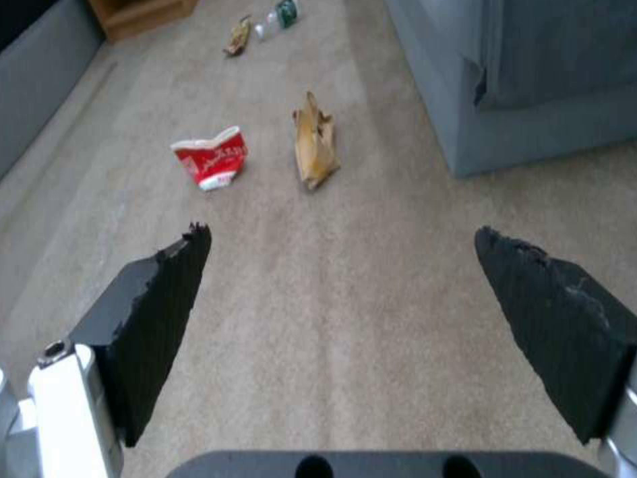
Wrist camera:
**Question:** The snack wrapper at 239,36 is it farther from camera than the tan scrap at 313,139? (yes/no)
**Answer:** yes

